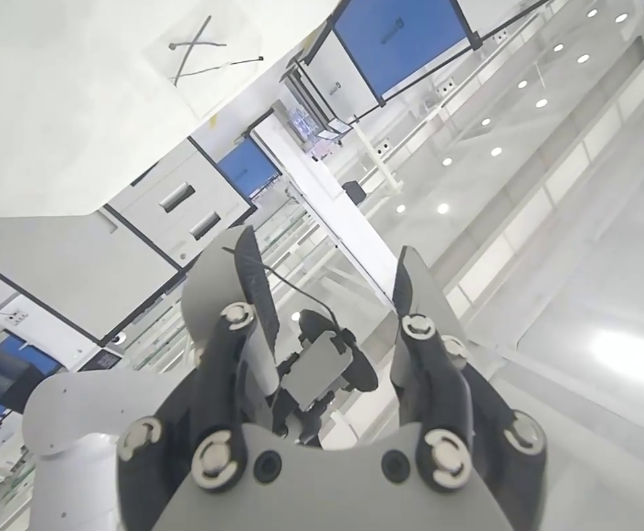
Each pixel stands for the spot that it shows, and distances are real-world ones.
(1) Quick check: how far is the spot at (479,106) from the spot at (471,299)?
Solution: roughly 8.9 feet
(2) how far the spot at (52,62) from the spot at (419,95)
Solution: roughly 13.9 feet
(3) distance from camera to the spot at (169,50)?
Solution: roughly 0.9 feet
(4) Between the spot at (585,238) and the spot at (151,1), what's closest to the camera?
Solution: the spot at (151,1)
